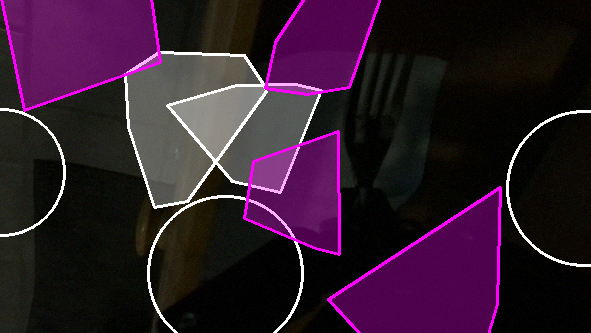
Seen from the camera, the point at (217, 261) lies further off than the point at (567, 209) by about 6.7 inches.
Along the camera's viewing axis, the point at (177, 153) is 38.1 inches out.
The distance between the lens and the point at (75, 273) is 41.1 inches.
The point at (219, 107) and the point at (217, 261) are 9.4 inches apart.
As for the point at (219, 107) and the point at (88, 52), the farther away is the point at (88, 52).
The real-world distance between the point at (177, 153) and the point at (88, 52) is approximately 12.2 inches.
